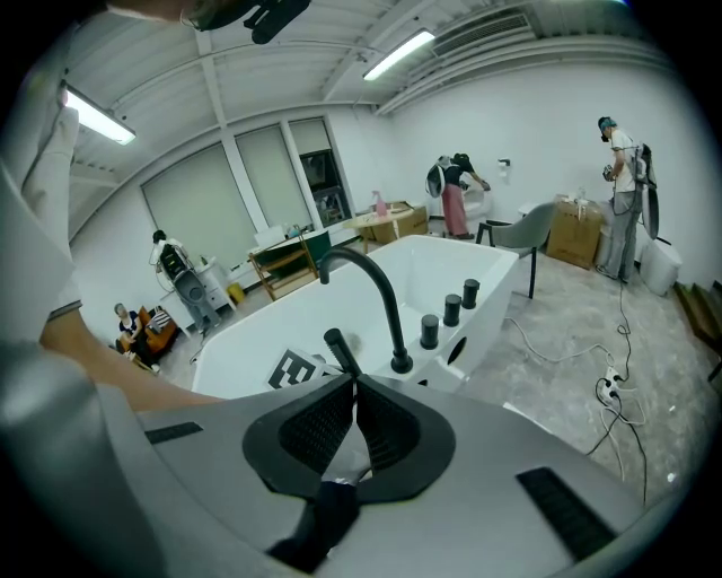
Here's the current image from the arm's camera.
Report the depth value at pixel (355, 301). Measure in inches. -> Maybe 40.1 in.
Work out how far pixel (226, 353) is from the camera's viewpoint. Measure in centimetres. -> Close to 68.9 cm.
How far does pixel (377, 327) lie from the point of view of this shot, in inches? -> Around 43.1 in.
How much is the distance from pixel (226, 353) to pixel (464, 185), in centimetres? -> 325.2 cm or so.
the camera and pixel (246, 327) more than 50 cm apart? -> yes
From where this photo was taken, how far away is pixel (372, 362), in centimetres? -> It's roughly 90.3 cm from the lens.
